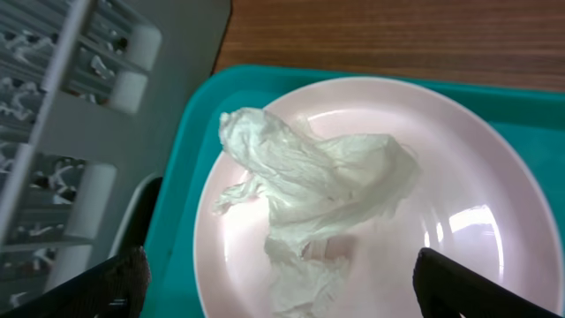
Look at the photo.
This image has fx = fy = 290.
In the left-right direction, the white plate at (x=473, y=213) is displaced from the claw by 100 millimetres to the right.
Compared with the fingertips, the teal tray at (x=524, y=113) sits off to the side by 130 millimetres to the right.
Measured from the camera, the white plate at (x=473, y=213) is 146 millimetres away.
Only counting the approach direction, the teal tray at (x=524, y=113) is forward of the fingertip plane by 76 millimetres.
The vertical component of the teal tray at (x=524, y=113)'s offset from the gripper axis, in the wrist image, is 30 millimetres up.
